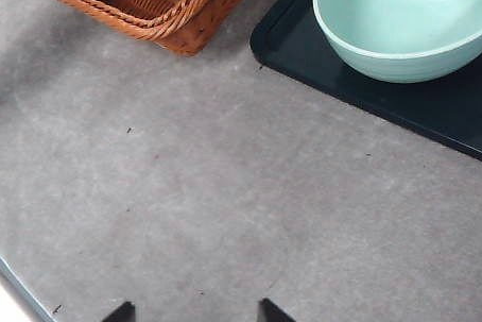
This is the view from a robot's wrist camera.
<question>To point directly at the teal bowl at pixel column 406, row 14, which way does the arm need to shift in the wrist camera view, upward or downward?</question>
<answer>up</answer>
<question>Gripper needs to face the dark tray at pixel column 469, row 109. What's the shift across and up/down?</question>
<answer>172 mm right, 16 mm up</answer>
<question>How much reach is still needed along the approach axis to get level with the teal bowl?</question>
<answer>267 mm</answer>
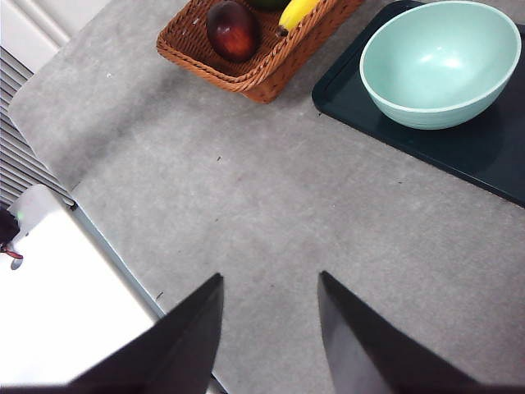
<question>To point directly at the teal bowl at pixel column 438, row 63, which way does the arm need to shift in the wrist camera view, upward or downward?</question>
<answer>up</answer>
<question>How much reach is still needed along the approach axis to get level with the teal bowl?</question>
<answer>271 mm</answer>
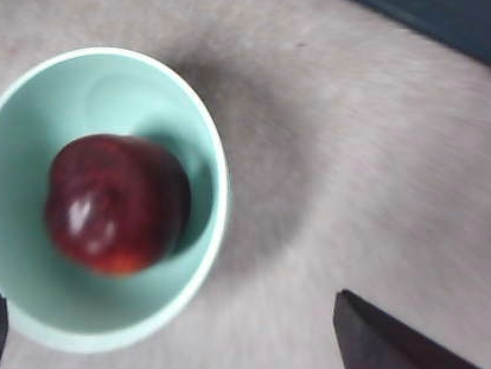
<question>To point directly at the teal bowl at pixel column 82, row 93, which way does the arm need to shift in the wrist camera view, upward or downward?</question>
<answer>up</answer>
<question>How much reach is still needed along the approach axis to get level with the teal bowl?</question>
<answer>150 mm</answer>
